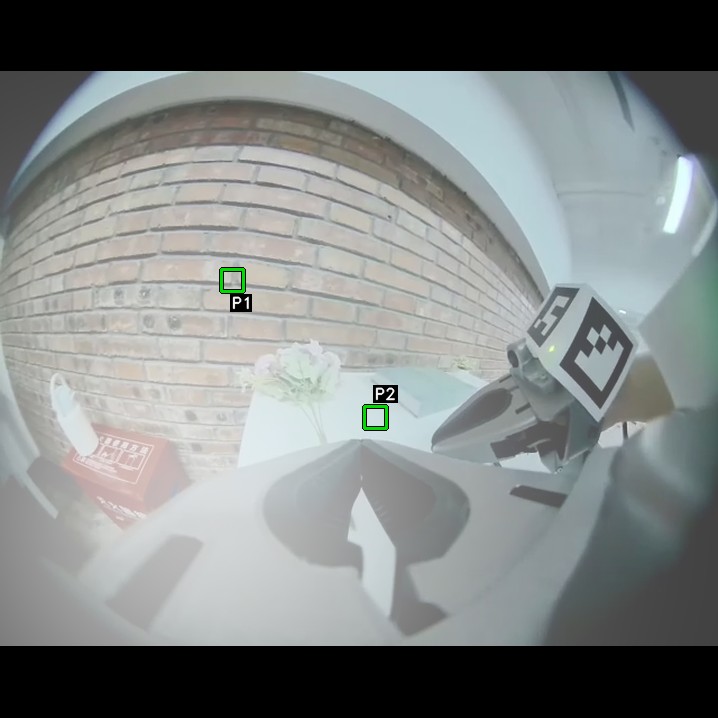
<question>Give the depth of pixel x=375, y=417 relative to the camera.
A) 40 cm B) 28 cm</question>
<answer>B) 28 cm</answer>
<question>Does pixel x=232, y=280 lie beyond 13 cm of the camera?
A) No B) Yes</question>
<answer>B) Yes</answer>
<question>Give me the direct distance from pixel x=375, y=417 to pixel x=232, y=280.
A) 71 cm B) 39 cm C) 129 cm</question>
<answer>B) 39 cm</answer>
